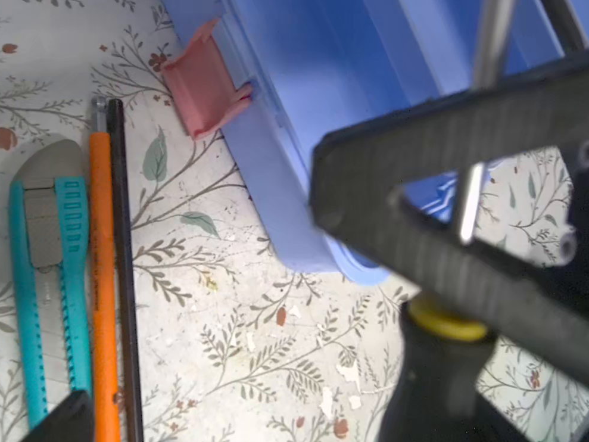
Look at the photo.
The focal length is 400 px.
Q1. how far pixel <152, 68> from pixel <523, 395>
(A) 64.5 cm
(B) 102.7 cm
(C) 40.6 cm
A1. C

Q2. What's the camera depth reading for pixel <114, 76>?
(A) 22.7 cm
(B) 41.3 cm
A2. A

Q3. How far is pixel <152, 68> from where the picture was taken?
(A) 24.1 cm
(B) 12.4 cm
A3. A

